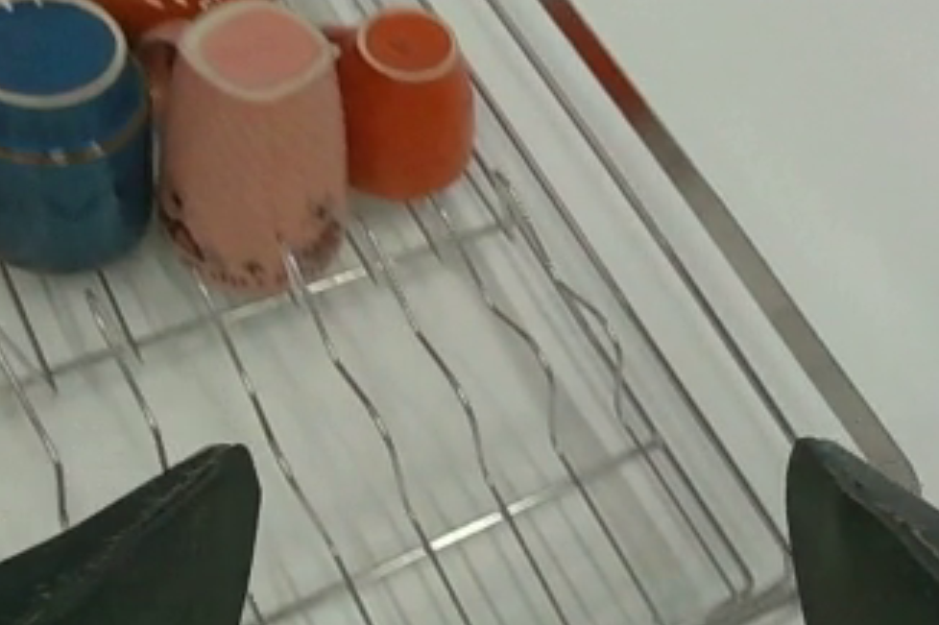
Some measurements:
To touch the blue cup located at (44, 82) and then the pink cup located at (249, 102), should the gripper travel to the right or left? right
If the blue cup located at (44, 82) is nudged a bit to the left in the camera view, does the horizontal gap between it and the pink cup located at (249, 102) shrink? no
